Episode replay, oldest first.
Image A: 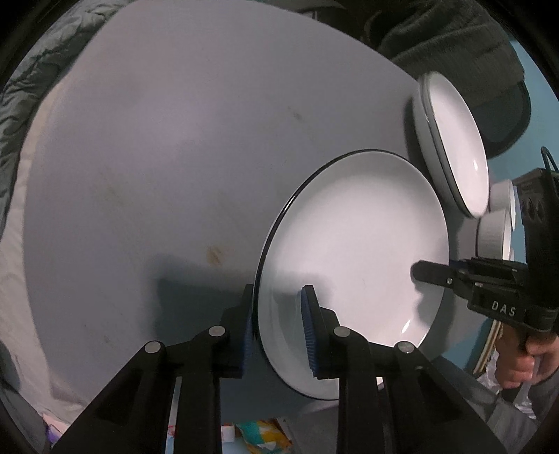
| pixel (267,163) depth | 0.121 meters |
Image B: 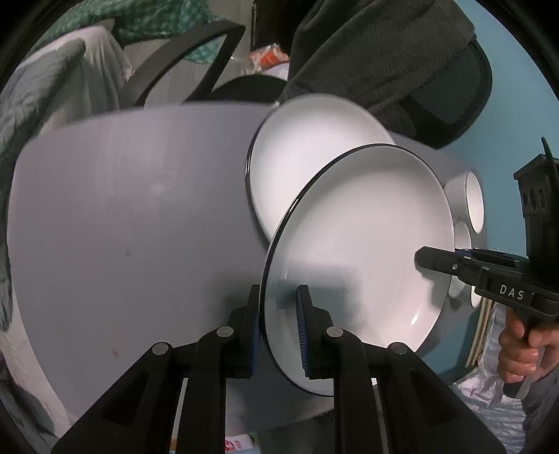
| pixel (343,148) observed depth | 0.196 meters |
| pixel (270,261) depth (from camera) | 0.102 meters |
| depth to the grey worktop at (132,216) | 0.154 meters |
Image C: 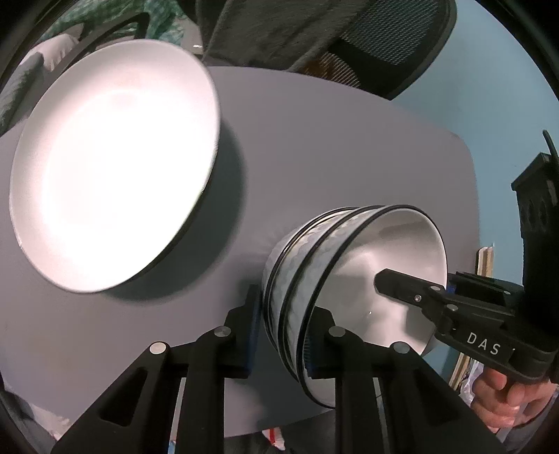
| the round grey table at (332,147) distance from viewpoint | 0.187 meters |
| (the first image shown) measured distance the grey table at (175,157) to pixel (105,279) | 0.082 meters |
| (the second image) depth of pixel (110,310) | 0.144 meters |
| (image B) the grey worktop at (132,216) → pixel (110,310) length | 0.091 meters |
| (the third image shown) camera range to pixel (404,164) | 0.221 meters |
